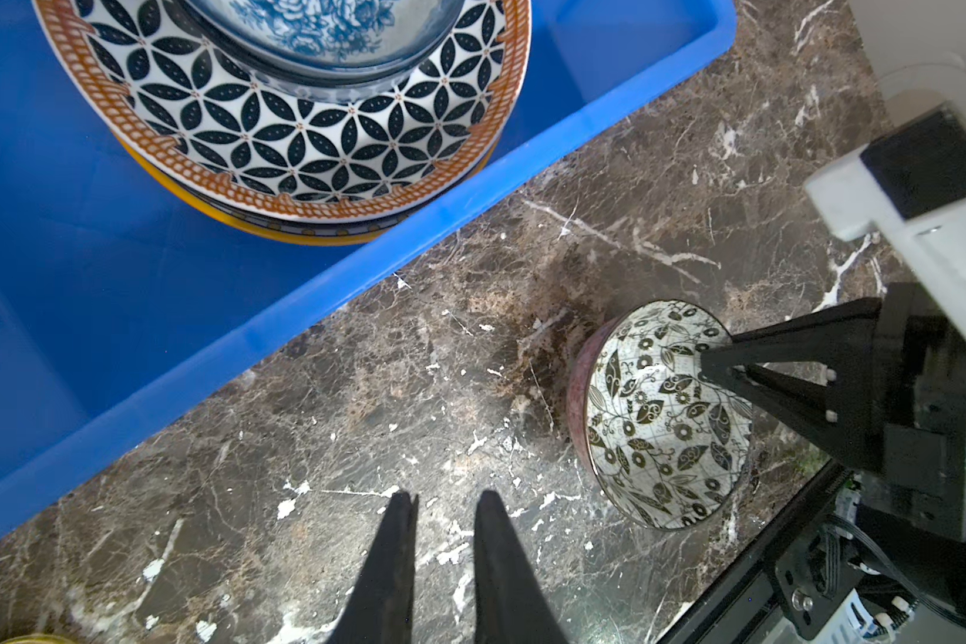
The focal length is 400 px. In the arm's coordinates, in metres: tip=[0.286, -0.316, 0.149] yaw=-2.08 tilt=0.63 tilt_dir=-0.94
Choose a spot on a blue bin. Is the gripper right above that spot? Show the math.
Blue bin: at (79, 304)
Where the gripper would land: (370, 411)
Gap right in the image ≈ -0.137 m
Gap up in the image ≈ 0.055 m
Image right, in the arm's axes = (cos(yaw), sin(yaw)) = (cos(-2.08), sin(-2.08)) = (-0.487, -0.873)
Image up, in the arm's axes = (-sin(yaw), cos(yaw)) = (0.873, -0.487)
Move = gap right × image right + gap up × image up = -0.137 × (-0.487, -0.873) + 0.055 × (0.873, -0.487) = (0.115, 0.093) m
Goal = tip + move = (0.286, -0.316) + (0.115, 0.093) = (0.401, -0.223) m
Distance to move = √(0.115² + 0.093²) = 0.148 m
Lined up (within 0.02 m)? 0.148 ≥ 0.02, so no
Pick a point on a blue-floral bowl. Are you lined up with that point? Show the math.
Blue-floral bowl: at (333, 14)
Where the gripper would land: (370, 411)
Gap right in the image ≈ -0.026 m
Gap up in the image ≈ 0.174 m
Image right, in the arm's axes = (cos(yaw), sin(yaw)) = (cos(-2.08), sin(-2.08)) = (-0.487, -0.873)
Image up, in the arm's axes = (-sin(yaw), cos(yaw)) = (0.873, -0.487)
Move = gap right × image right + gap up × image up = -0.026 × (-0.487, -0.873) + 0.174 × (0.873, -0.487) = (0.165, -0.062) m
Goal = tip + move = (0.286, -0.316) + (0.165, -0.062) = (0.451, -0.378) m
Distance to move = √(0.165² + (-0.062)²) = 0.176 m
Lined up (within 0.02 m)? 0.176 ≥ 0.02, so no
